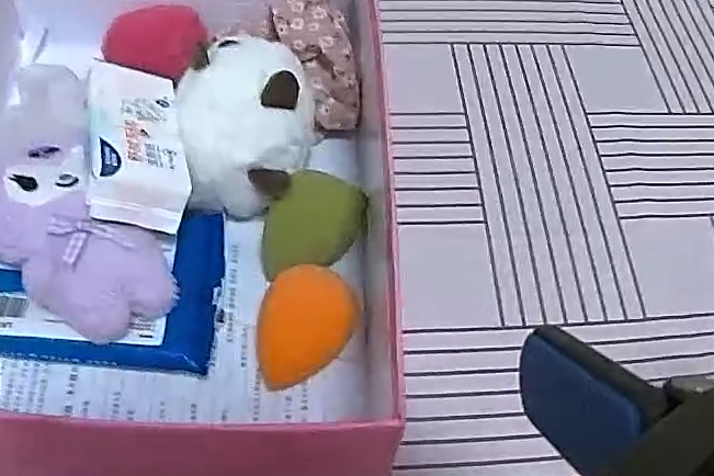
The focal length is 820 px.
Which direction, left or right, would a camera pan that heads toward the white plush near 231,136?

left

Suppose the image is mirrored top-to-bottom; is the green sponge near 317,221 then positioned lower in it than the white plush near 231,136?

no

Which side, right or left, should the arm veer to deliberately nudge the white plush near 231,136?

left

